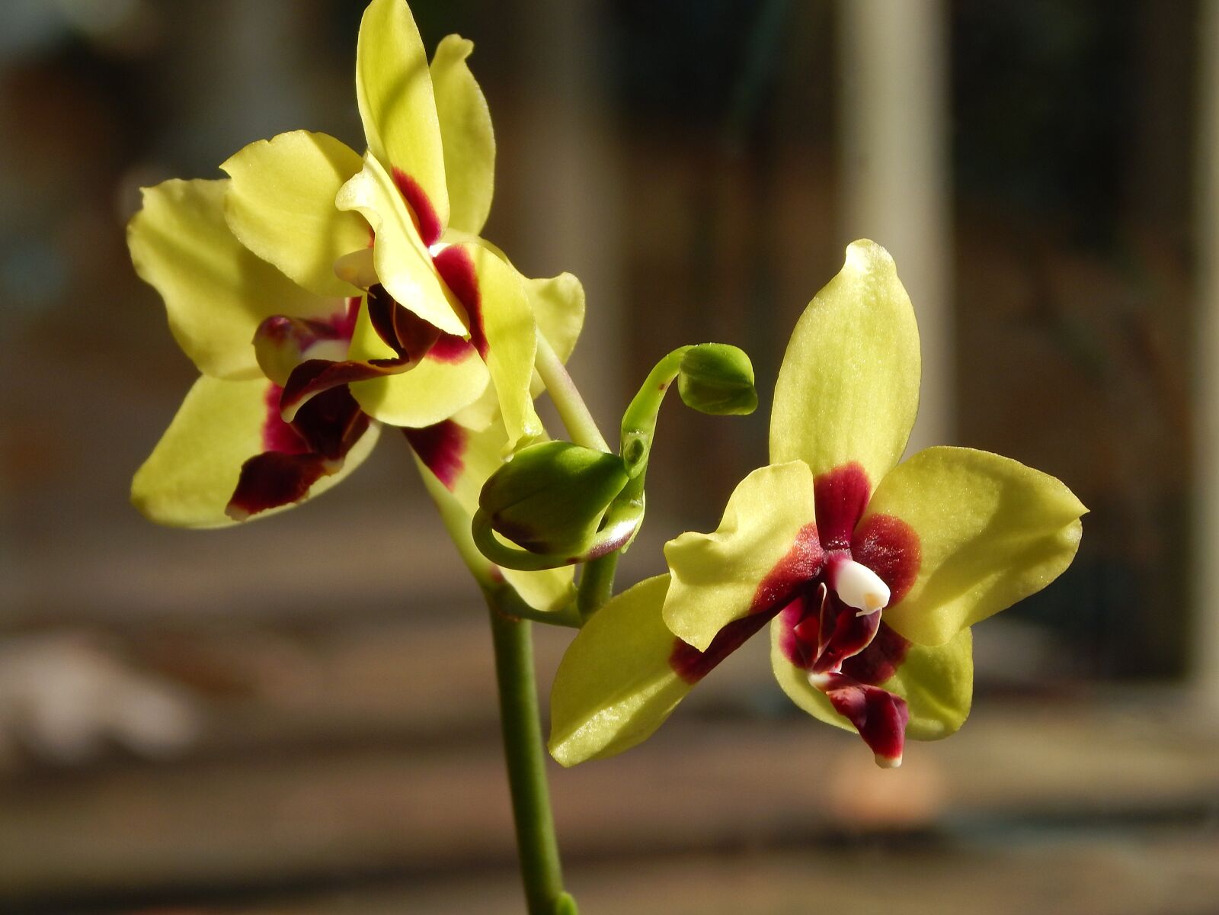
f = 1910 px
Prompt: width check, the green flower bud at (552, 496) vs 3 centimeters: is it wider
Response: no

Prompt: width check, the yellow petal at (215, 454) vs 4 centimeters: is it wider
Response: no

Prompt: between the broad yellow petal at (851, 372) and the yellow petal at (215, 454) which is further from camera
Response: the yellow petal

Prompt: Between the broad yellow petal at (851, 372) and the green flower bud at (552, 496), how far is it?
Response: 3.3 centimeters

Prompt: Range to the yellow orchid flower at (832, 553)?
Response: 18.9 centimeters

